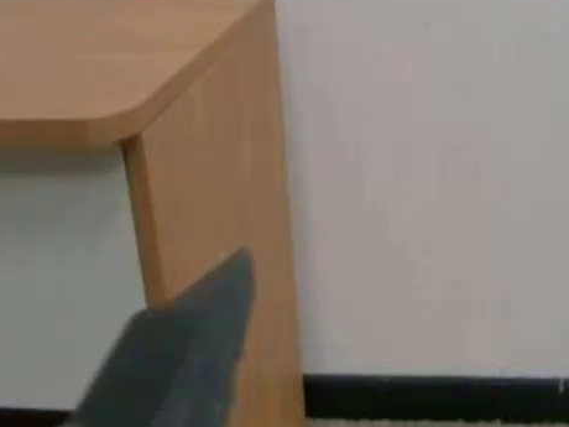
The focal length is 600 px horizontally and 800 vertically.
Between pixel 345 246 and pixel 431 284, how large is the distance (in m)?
0.123

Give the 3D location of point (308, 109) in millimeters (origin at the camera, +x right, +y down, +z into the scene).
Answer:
(32, -95, 739)

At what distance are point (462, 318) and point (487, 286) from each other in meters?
0.052

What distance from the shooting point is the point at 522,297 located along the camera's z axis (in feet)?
2.578

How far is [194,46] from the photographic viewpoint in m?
0.486

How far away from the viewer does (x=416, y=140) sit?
0.729 metres

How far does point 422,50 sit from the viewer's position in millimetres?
689

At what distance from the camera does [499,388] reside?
2.743ft

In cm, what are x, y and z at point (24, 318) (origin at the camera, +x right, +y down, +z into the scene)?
(-17.8, 5.5, 45.9)

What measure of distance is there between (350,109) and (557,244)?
304 mm

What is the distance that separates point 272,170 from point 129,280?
10.33 inches

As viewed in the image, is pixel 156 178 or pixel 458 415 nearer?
pixel 156 178

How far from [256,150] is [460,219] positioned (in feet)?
0.982

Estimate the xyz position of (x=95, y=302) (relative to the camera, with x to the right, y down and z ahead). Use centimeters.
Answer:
(-12.5, 4.5, 43.8)

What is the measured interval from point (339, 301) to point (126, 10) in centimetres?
39.0

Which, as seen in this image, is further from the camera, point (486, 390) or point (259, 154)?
point (486, 390)

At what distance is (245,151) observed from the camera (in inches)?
22.65

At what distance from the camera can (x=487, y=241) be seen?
76.4 centimetres

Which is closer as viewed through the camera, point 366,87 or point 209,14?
point 209,14

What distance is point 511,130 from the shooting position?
70.5 cm

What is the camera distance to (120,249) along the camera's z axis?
1.358 feet

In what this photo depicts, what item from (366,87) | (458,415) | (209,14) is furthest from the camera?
(458,415)

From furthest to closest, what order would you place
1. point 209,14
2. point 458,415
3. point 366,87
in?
point 458,415, point 366,87, point 209,14
